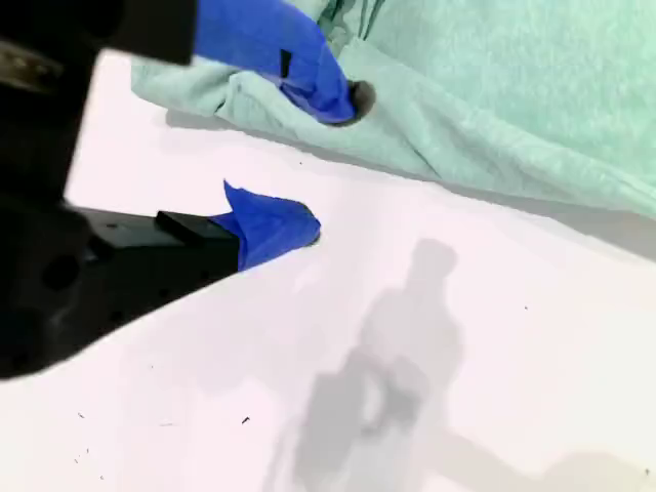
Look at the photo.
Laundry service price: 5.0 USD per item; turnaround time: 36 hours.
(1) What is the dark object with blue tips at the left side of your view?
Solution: It is your gripper, with blue material wrapped around its fingertips.
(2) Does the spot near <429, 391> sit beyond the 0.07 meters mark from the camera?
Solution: yes
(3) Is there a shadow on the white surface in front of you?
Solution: Yes, a grey shadow falls across the white surface.
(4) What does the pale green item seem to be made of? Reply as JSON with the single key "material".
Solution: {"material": "fabric"}
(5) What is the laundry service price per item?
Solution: 5.0 USD per item
